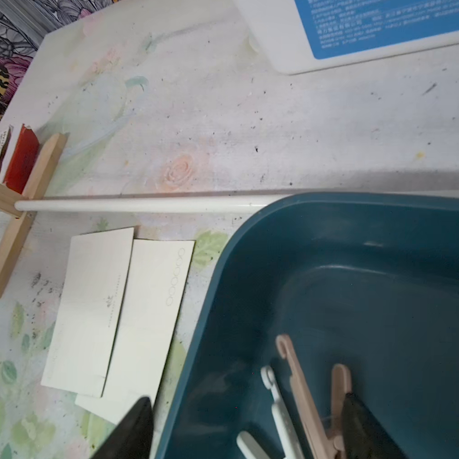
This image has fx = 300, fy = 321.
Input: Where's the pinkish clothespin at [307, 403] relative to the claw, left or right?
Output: Right.
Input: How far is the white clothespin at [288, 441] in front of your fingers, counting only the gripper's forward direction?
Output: 40 millimetres.
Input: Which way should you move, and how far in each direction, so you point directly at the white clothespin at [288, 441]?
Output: Right 23 millimetres; down 81 millimetres.
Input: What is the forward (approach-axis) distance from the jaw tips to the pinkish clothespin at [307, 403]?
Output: 45 millimetres.
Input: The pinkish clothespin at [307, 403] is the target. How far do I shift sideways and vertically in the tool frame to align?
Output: Right 32 millimetres; down 59 millimetres.
